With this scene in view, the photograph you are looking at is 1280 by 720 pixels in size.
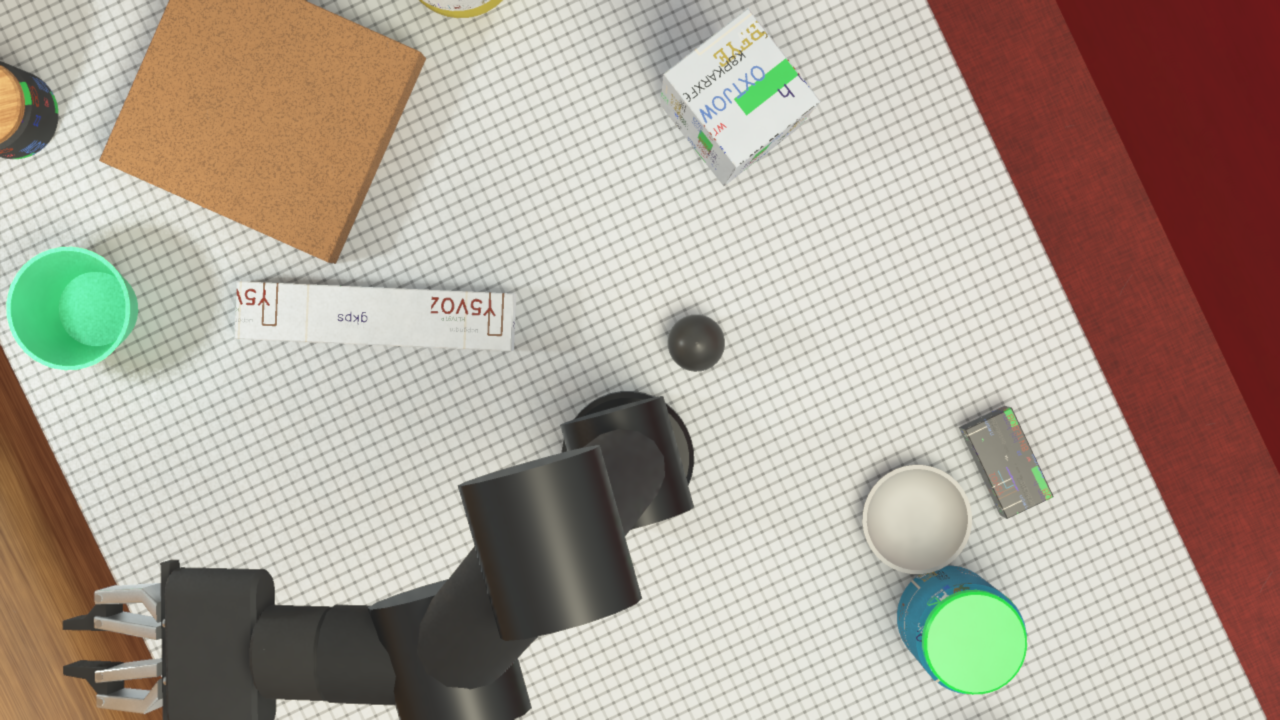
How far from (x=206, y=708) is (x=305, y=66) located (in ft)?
1.713

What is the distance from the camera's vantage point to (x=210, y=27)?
1.563 m

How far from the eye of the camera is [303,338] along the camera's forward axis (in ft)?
5.170

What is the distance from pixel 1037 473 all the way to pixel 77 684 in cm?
71.1

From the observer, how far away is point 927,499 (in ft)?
5.278

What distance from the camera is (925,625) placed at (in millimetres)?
1485

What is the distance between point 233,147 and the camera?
156.5 centimetres

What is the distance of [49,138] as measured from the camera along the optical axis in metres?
1.595

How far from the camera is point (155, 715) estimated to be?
1670mm

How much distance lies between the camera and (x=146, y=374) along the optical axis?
161.0 cm

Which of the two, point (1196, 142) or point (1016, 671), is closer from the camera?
point (1016, 671)

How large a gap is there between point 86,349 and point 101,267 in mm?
63

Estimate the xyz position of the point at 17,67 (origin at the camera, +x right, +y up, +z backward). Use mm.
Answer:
(-466, 219, -1606)

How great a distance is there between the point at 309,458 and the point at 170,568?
1.157ft

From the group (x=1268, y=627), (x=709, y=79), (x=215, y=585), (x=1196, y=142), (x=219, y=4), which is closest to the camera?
(x=215, y=585)

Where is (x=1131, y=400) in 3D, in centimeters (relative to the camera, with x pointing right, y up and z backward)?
(52.6, -4.3, -229.5)

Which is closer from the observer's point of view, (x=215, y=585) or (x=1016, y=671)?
(x=215, y=585)
